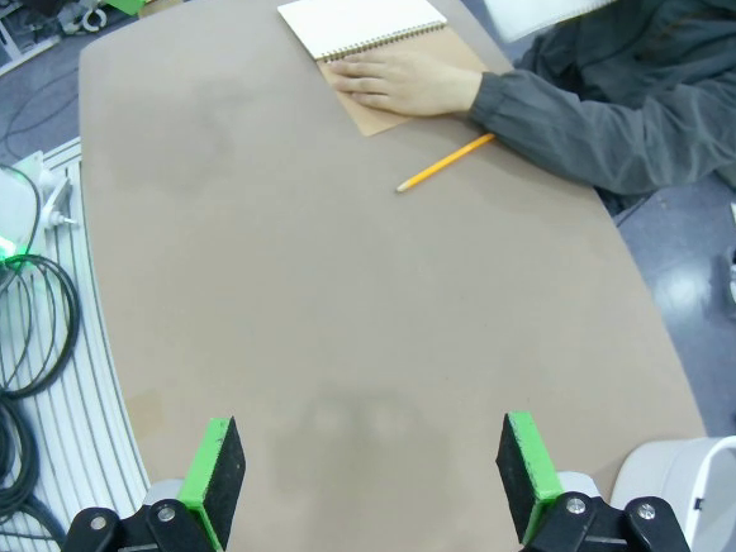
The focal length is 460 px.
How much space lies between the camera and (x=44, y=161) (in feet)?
2.17

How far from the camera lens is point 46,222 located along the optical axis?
60.5 cm

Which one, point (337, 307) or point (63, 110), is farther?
point (63, 110)

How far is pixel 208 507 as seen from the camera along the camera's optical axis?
0.10 meters

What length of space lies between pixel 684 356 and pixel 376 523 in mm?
1493

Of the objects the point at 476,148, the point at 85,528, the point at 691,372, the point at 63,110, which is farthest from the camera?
the point at 63,110

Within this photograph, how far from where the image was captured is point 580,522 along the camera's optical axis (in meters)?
0.08

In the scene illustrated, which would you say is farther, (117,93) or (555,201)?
(117,93)

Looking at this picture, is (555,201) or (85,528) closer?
(85,528)

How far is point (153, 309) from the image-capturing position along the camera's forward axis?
452 millimetres

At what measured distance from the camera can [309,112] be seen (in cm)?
53.9

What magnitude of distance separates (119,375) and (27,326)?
1.006ft

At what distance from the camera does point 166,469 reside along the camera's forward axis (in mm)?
399

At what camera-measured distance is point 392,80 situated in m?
0.52

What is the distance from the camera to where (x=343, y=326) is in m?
0.46

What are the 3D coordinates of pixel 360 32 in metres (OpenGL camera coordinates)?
(-0.012, 0.343, -0.584)

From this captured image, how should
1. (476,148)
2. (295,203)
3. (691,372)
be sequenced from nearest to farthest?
1. (295,203)
2. (476,148)
3. (691,372)

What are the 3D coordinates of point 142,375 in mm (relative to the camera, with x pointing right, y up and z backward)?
(-233, -100, -429)

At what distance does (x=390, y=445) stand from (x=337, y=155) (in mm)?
323

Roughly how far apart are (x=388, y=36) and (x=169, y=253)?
410 mm

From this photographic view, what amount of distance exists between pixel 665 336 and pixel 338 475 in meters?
0.40

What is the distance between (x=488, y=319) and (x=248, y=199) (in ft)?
0.95

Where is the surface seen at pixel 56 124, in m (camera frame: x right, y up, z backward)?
(-1.320, 0.657, -1.562)
